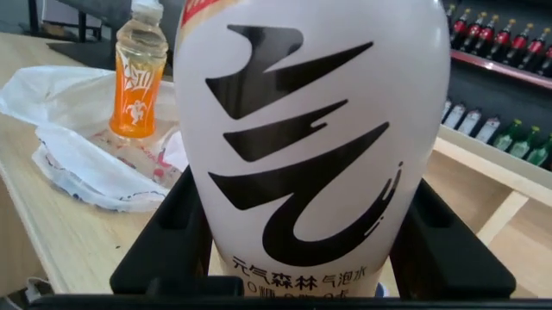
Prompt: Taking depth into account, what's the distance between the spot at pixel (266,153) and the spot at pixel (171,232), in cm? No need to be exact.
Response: 4 cm

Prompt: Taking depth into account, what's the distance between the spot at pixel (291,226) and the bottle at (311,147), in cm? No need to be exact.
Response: 2 cm

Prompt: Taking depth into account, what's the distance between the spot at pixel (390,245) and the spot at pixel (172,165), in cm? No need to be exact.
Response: 38 cm

